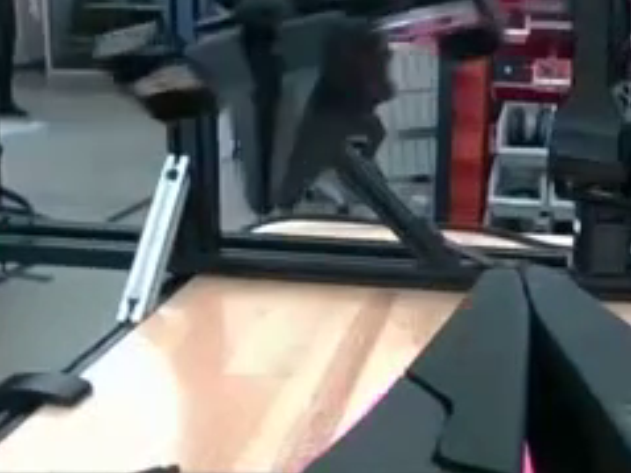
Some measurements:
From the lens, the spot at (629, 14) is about 63 cm away.
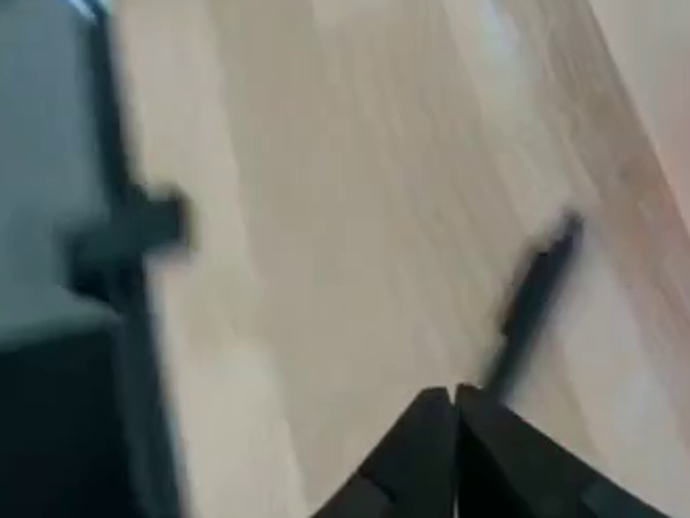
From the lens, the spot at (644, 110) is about 21 cm away.
